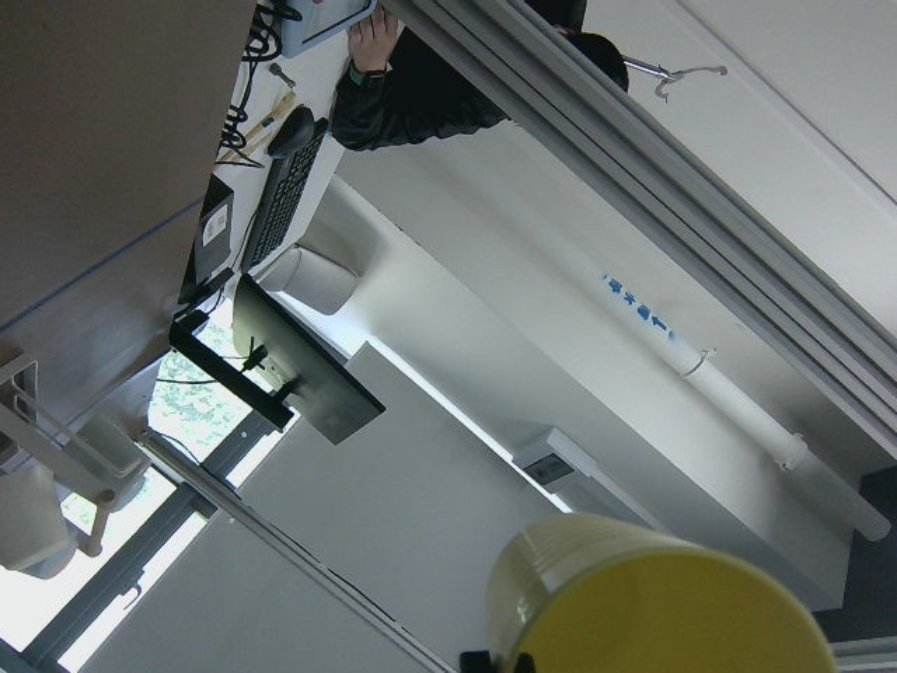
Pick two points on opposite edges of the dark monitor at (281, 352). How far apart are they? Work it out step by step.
True size ≈ 31.1 cm
Edge pixels: (234, 305), (358, 429)
Size in pixels = √((358 − 234)² + (429 − 305)²) = 175 px
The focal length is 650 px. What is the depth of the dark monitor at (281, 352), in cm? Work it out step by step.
Depth = focal length × true size ÷ size in pixels = 650 × 31.1 ÷ 175 = 115.5 cm
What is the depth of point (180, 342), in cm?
122.0
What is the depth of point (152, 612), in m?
2.234
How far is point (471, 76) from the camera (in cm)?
48.6
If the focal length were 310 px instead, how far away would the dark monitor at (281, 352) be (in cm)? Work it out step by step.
Depth = focal length × true size ÷ size in pixels = 310 × 31.1 ÷ 175 = 55.1 cm
